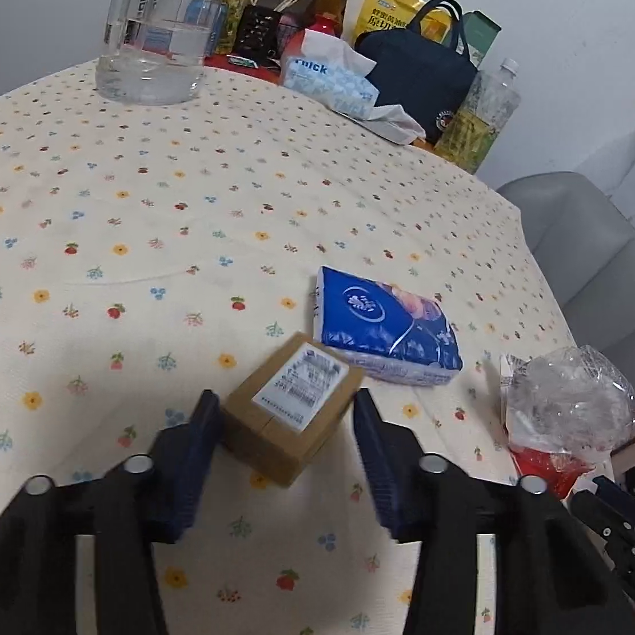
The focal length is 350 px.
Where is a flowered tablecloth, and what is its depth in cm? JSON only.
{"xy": [55, 230], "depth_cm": 15.5}
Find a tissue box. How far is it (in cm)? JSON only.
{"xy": [323, 75], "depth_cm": 42.0}
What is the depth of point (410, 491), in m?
0.071
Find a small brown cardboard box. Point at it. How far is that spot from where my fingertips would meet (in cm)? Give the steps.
Where the fingertips would meet: at (283, 401), depth ≈ 13.1 cm
Small brown cardboard box: at (292, 406), depth ≈ 11.1 cm
Forward = object depth - fingertip depth = 11.1 - 13.1 = -2.0 cm
Right of the fingertips ≈ 0.3 cm
Down from the fingertips ≈ -0.3 cm
Straight-line distance = sqrt(forward^2 + right^2 + down^2) = sqrt((-2.0)^2 + 0.3^2 + (-0.3)^2) = 2.0 cm
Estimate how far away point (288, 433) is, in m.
0.104
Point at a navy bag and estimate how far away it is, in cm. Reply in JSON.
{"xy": [420, 75], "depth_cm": 47.7}
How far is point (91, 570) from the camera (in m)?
0.076
